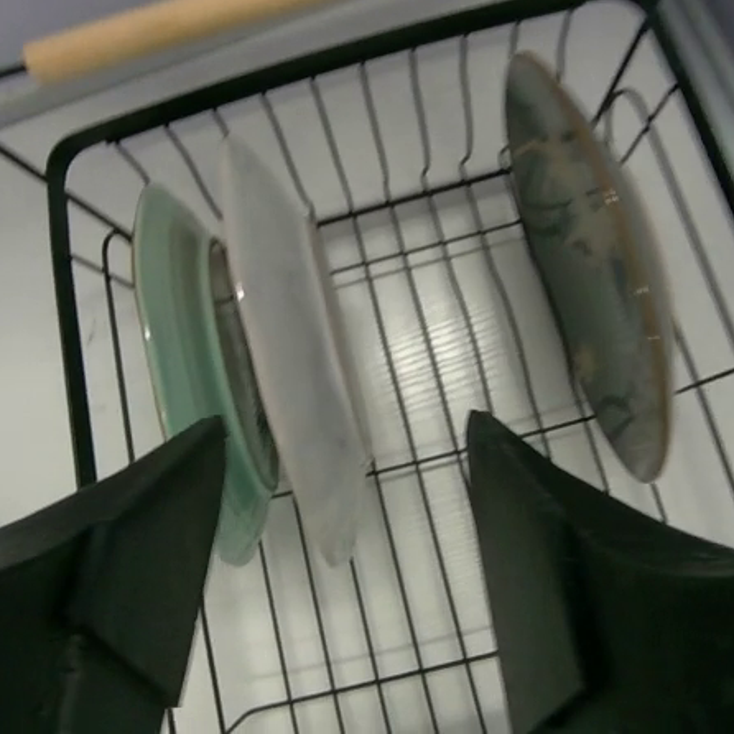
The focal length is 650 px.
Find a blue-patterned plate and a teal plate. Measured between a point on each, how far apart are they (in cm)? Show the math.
Blue-patterned plate: pixel (553, 181), depth ≈ 31.1 cm
Teal plate: pixel (198, 359), depth ≈ 25.9 cm
Gap across the image ≈ 17.7 cm
Depth gap = 31.1 - 25.9 = 5.2 cm
Straight-line distance = sqrt(gap across the image^2 + depth gap^2) = sqrt(17.7^2 + 5.2^2) = 18.4 cm
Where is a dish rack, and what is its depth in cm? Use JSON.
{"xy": [382, 129], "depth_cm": 45.9}
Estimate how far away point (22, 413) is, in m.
0.44
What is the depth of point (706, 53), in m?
0.46
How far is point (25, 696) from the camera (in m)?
0.07
